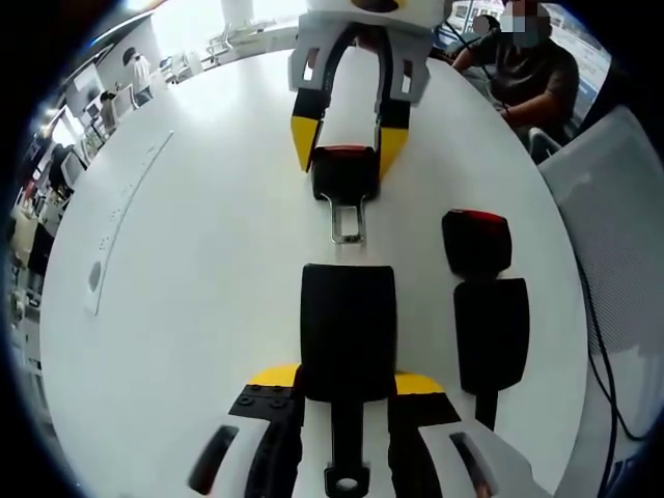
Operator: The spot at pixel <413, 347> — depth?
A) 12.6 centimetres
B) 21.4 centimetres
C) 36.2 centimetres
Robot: A
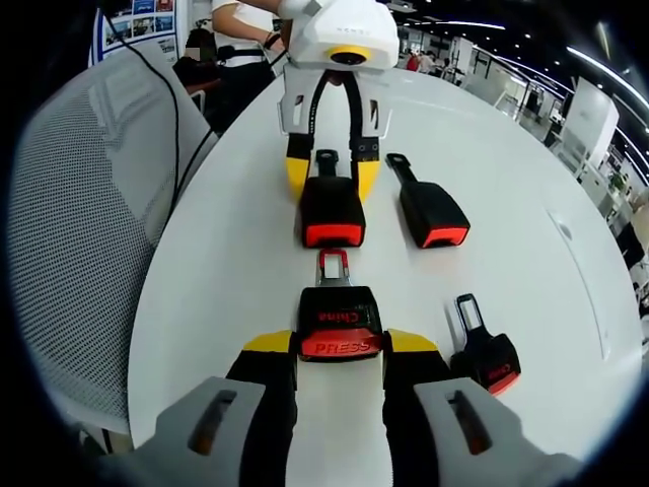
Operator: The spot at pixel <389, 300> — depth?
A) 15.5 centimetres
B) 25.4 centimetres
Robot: A
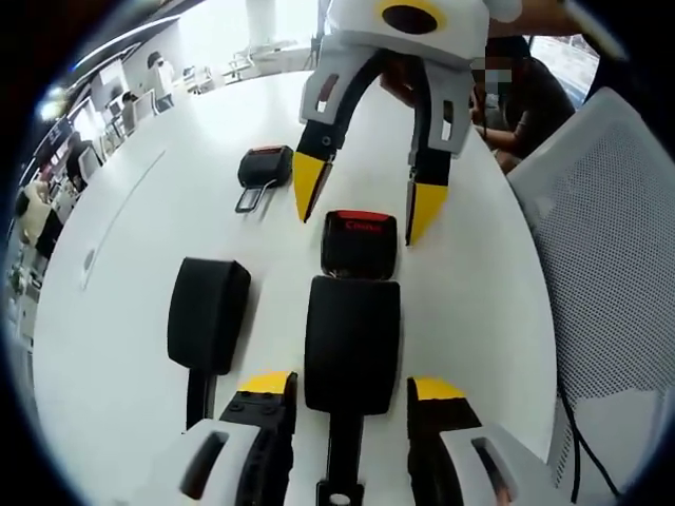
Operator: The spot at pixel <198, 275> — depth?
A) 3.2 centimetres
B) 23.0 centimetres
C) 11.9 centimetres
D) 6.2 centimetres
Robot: C
